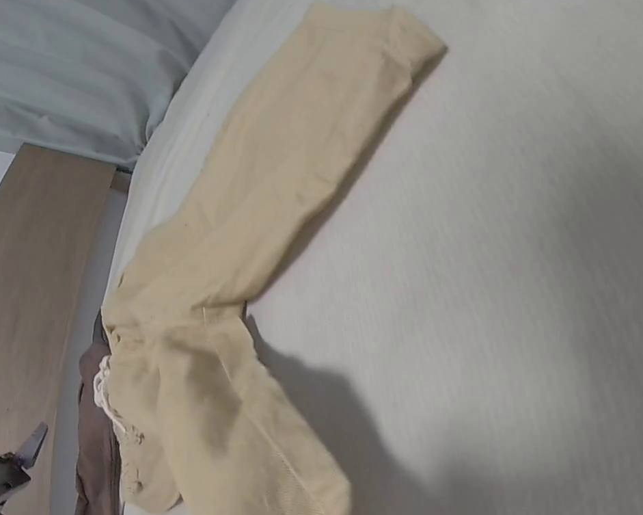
The camera sees the surface at <59, 87> at a depth of 106.1 cm.
Of the surface at <109, 386> and the surface at <210, 438>, nearest the camera position is the surface at <210, 438>.
The distance between the lens and the surface at <45, 167> is 115.0 cm.
From the viewpoint of this photo, the surface at <537, 433> is 7.7 cm away.
Going straight from the surface at <76, 174> to the surface at <59, 87> covers 32.4 cm.
The surface at <210, 438> lies at a distance from the surface at <109, 386> of about 23.9 cm.
The real-world distance between the surface at <537, 433> and the surface at <55, 130> is approximately 161.9 cm.
The distance between the camera and the surface at <76, 174> comes out to 121.6 cm.
